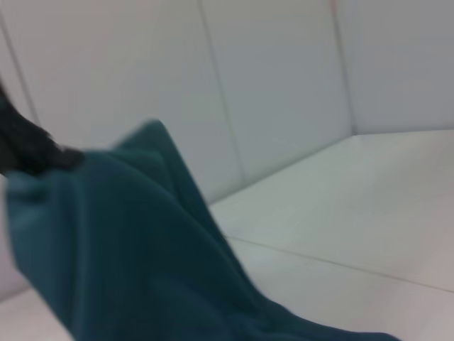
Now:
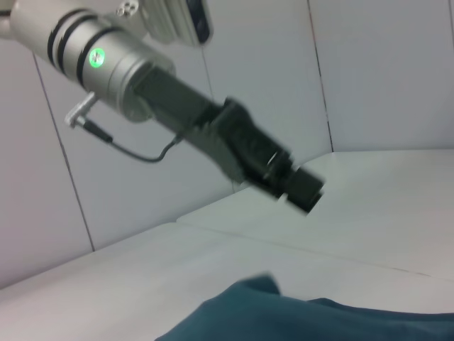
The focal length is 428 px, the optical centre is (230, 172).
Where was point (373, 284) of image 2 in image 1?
[432, 317]
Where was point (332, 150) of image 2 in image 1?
[354, 133]
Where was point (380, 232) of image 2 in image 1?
[428, 239]
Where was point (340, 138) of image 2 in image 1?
[363, 120]
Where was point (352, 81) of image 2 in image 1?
[375, 55]
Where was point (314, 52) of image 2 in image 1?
[331, 24]
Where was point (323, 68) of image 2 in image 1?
[341, 42]
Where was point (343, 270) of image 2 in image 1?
[389, 295]
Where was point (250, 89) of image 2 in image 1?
[260, 70]
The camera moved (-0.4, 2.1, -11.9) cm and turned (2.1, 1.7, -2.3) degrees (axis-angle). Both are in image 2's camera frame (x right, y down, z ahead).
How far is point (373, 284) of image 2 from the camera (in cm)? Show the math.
Match in image 1: (432, 317)
Lens distortion: small
With the camera's turn undone = (432, 317) rotated by (-2.1, -1.7, 2.3) degrees = (413, 340)
Disparity in y = 340 − 284 = 56 px
Pixels from centre = 340 − 172 = 168 px
Depth = (focal length × move down − pixels from centre × move ahead) / disparity = (428 × 2.1 − 168 × (-11.9)) / 56 = (898.8 − (-1999.2)) / 56 = 2898 / 56 = 51.8 cm
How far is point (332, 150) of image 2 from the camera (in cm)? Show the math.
Match in image 1: (354, 133)
Lens distortion: small
With the camera's turn undone = (354, 133) rotated by (-2.1, -1.7, 2.3) degrees = (341, 154)
Disparity in x = 341 − 332 = 9 px, too small to triangulate
Depth by eye ≈ 135.3 cm
